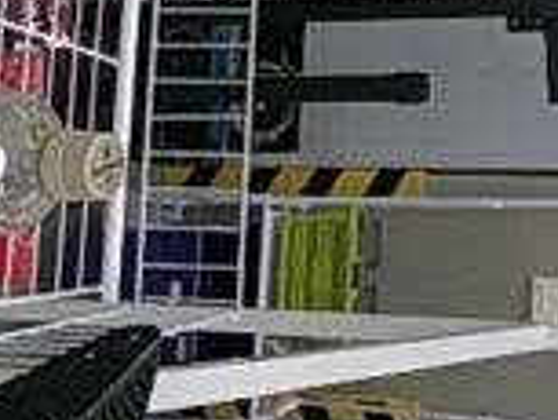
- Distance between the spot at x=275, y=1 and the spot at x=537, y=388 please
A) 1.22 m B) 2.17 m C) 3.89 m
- A
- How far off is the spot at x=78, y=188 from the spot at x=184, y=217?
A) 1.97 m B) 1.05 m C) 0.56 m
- A
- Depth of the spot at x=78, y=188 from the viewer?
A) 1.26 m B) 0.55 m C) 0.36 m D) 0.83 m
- C
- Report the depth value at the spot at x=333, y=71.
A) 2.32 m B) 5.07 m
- A
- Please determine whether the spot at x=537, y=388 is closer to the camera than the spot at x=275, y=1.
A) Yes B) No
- B
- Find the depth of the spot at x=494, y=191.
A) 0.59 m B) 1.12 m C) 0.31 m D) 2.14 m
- D
